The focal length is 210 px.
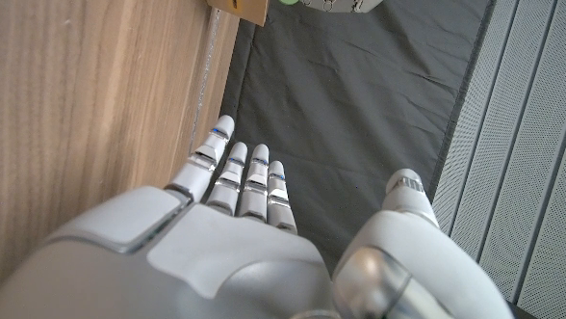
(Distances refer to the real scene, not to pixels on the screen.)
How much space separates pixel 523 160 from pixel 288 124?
1.55m

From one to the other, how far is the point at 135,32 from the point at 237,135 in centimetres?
52.2

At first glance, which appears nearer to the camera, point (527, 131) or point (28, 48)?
point (28, 48)

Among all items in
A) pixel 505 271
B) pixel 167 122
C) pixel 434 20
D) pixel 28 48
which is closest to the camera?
pixel 28 48

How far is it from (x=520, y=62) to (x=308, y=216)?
5.740 ft

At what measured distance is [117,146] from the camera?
182mm

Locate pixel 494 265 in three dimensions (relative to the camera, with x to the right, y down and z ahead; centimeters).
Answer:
(125.8, 58.4, 128.0)

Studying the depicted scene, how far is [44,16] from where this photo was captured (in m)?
0.10

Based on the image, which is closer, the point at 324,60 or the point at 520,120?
the point at 324,60

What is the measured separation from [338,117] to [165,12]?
2.023 ft

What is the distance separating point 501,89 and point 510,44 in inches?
11.08

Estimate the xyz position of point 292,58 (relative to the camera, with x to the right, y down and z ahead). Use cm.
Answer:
(2.9, -30.2, 70.3)

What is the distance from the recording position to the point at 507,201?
1.31 m

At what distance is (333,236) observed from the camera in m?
0.78

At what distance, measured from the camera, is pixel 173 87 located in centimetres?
27.1

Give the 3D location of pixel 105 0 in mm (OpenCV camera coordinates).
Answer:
(-113, -93, 136)

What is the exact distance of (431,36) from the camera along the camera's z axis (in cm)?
78.0

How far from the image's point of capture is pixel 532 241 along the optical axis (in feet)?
3.98

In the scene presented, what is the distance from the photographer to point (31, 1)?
9.6cm

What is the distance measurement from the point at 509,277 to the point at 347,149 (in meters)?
1.34

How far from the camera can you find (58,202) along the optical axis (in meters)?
0.13

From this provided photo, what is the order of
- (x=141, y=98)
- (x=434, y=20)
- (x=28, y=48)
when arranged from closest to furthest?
(x=28, y=48), (x=141, y=98), (x=434, y=20)

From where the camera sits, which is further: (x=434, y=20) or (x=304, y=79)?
(x=434, y=20)
